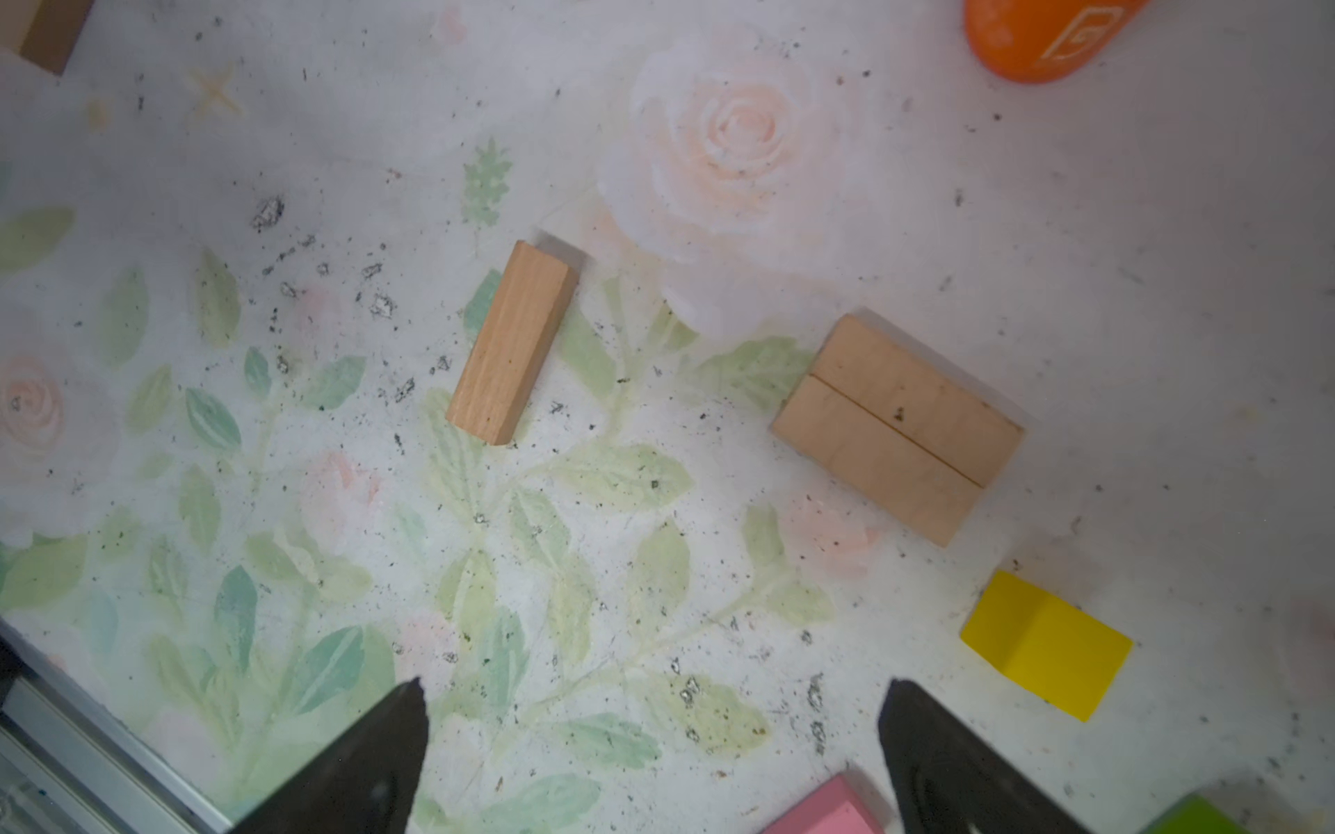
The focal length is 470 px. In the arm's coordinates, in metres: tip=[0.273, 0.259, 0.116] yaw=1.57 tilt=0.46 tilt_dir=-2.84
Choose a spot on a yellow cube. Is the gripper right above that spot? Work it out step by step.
Yellow cube: at (1045, 644)
Going straight down, the gripper lands at: (686, 561)
Error right in the image ≈ 0.121 m
Error up in the image ≈ -0.014 m
Image right, in the arm's axes = (cos(yaw), sin(yaw)) = (cos(1.57), sin(1.57)) = (0.001, 1.000)
Image up, in the arm's axes = (-sin(yaw), cos(yaw)) = (-1.000, 0.001)
Move = error right × image right + error up × image up = 0.121 × (0.001, 1.000) + (-0.014) × (-1.000, 0.001) = (0.014, 0.121) m
New position = tip + move = (0.273, 0.259) + (0.014, 0.121) = (0.287, 0.380) m
Distance to move = √(0.014² + 0.121²) = 0.122 m
Lined up (within 0.02 m)? 0.122 ≥ 0.02, so no
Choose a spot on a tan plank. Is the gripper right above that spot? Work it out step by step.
Tan plank: at (535, 290)
Going straight down, the gripper lands at: (686, 561)
Error right in the image ≈ -0.059 m
Error up in the image ≈ 0.105 m
Image right, in the arm's axes = (cos(yaw), sin(yaw)) = (cos(1.57), sin(1.57)) = (0.001, 1.000)
Image up, in the arm's axes = (-sin(yaw), cos(yaw)) = (-1.000, 0.001)
Move = error right × image right + error up × image up = -0.059 × (0.001, 1.000) + 0.105 × (-1.000, 0.001) = (-0.105, -0.059) m
New position = tip + move = (0.273, 0.259) + (-0.105, -0.059) = (0.168, 0.200) m
Distance to move = √((-0.105)² + (-0.059)²) = 0.120 m
Lined up (within 0.02 m)? 0.120 ≥ 0.02, so no
